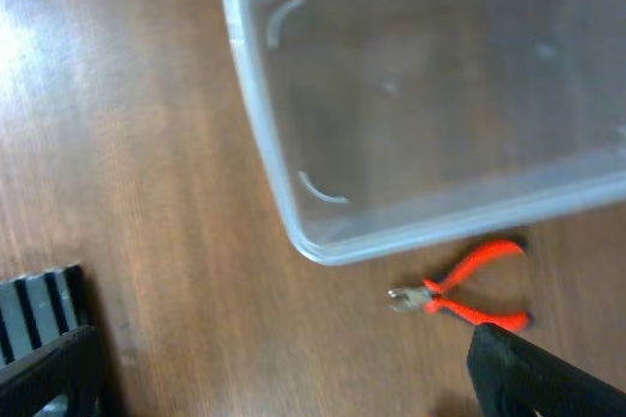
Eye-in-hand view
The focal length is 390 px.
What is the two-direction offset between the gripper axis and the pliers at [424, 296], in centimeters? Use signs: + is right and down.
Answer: (10.2, 11.4)
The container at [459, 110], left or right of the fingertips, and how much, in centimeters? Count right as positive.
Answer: 12.6
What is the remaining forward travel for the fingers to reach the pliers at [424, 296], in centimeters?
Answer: 16.1
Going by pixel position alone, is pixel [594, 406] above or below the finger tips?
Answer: below
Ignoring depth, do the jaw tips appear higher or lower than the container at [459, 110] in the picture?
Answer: lower
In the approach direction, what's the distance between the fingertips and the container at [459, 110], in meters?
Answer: 0.218
